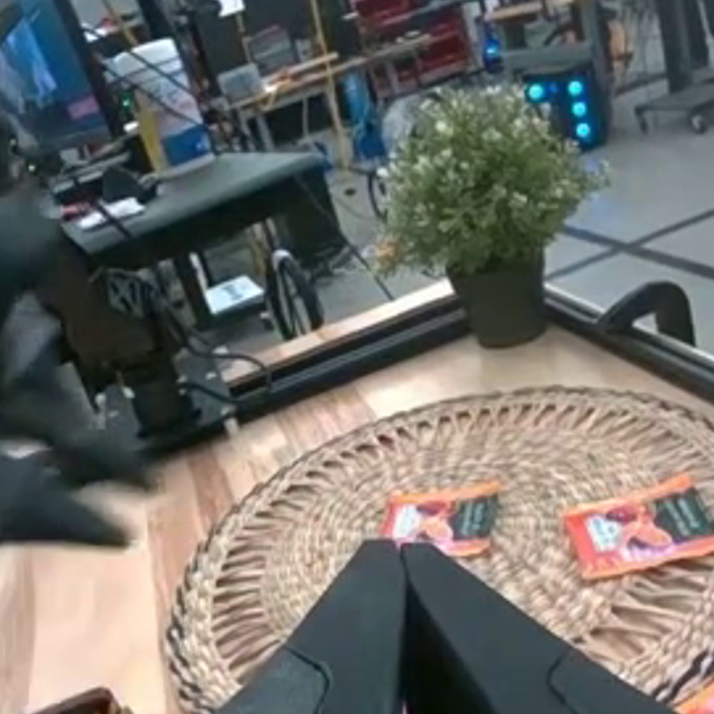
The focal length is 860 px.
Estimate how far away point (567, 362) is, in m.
0.710
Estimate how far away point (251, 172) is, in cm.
128.1
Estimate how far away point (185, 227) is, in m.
1.208
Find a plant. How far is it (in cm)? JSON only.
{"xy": [491, 180], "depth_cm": 67.1}
